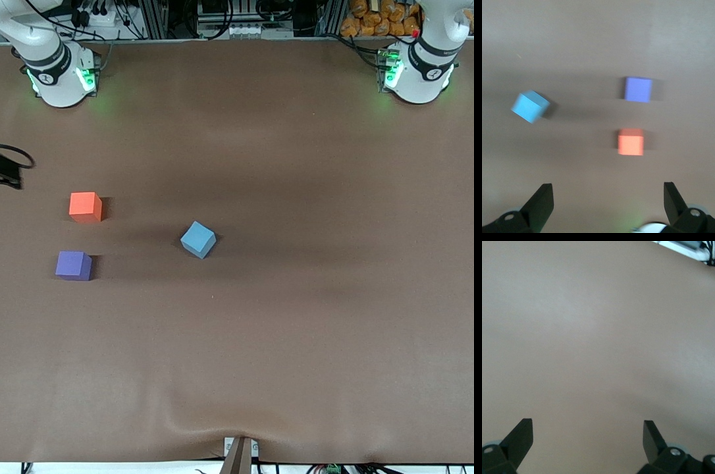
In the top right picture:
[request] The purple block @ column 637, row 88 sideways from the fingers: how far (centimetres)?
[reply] For the fingers to line up with the purple block @ column 637, row 88, the hand should shift 5.8 centimetres right.
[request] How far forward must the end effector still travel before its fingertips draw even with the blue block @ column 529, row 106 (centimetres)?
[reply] To be level with the blue block @ column 529, row 106, the gripper must still advance 37.0 centimetres.
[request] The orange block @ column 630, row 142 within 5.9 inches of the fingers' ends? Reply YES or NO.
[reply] NO
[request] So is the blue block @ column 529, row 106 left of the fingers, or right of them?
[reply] In this image, the blue block @ column 529, row 106 sits on the gripper's left.
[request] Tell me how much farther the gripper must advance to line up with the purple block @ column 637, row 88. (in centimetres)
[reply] For the fingertips to be even with the purple block @ column 637, row 88, the arm must advance 33.6 centimetres.
